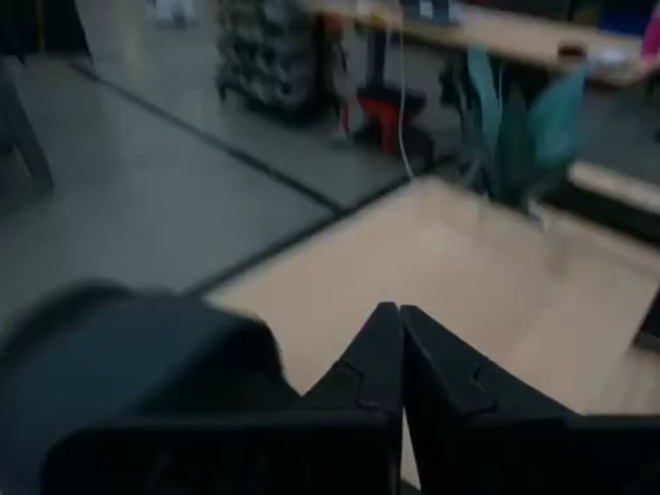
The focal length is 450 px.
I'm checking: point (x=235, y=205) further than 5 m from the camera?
no
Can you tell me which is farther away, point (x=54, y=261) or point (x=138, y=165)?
point (x=138, y=165)
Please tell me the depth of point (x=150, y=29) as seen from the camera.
approx. 4.80 m
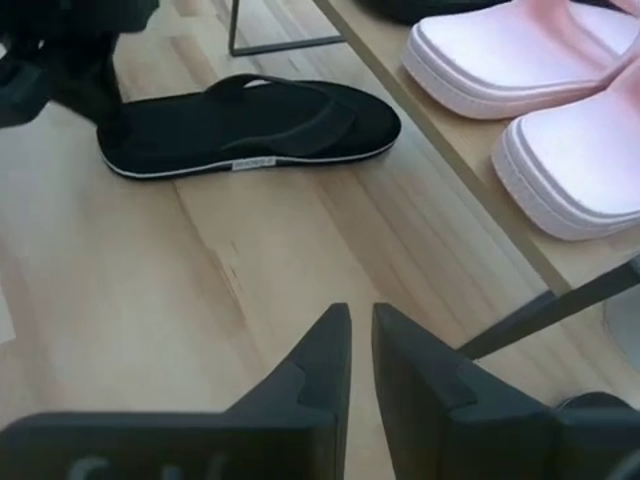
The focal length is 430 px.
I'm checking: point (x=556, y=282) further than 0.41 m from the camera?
no
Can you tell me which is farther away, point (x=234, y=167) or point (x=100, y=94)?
point (x=234, y=167)
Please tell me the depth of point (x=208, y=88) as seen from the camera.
approx. 0.42 m
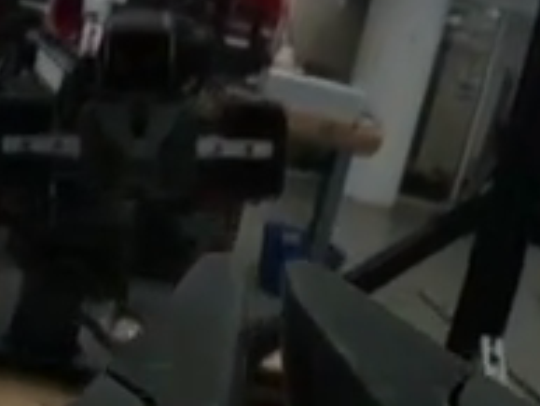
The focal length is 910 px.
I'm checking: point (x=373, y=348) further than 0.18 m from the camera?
no
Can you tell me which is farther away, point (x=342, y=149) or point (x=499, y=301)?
point (x=342, y=149)
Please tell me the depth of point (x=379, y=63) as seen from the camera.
approx. 4.99 m
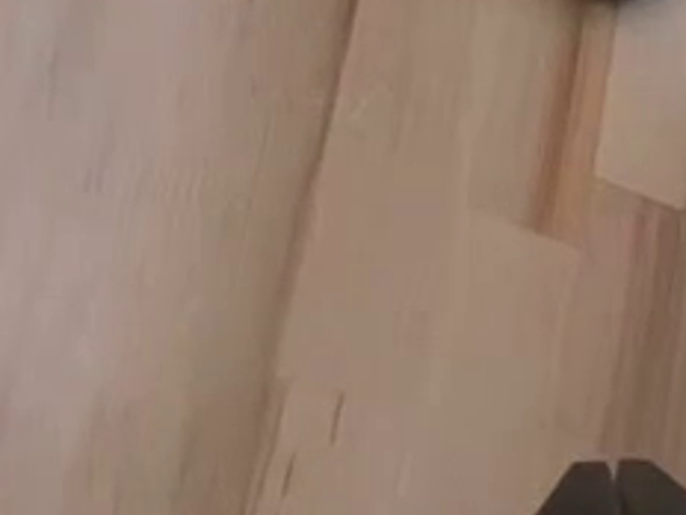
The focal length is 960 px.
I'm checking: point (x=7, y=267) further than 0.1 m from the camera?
yes
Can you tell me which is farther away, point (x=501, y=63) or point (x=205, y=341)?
point (x=501, y=63)
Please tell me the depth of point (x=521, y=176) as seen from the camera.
approx. 0.31 m
